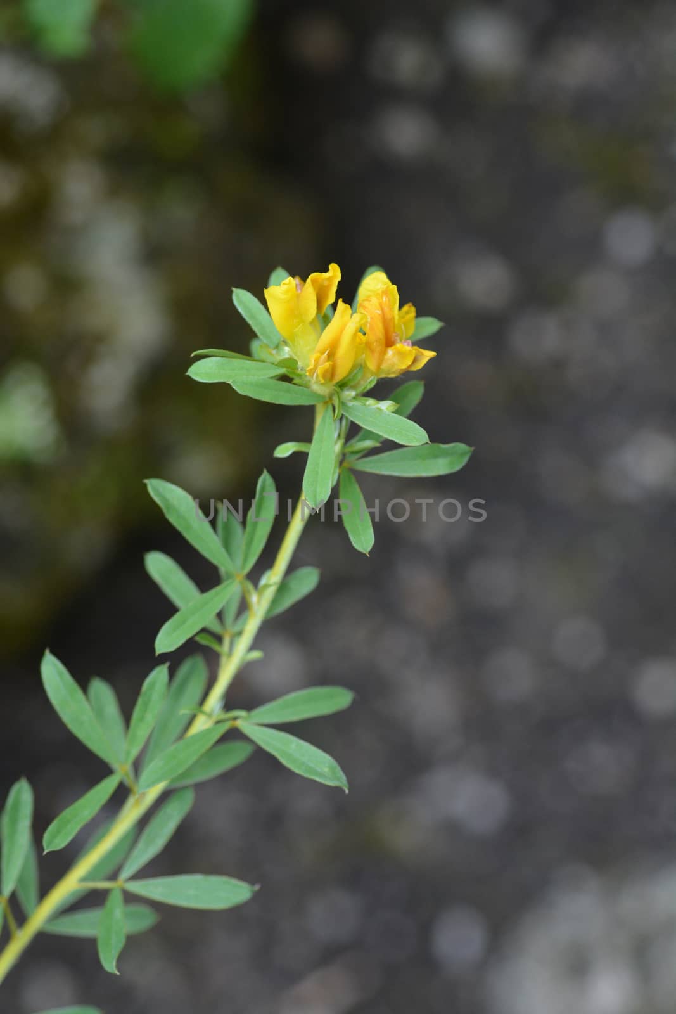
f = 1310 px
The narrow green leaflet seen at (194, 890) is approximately 0.6cm in width.
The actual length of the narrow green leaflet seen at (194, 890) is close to 2.1cm.
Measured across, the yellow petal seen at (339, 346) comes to 0.6cm.
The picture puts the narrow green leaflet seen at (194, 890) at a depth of 21.2cm.
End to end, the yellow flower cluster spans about 2.4cm.
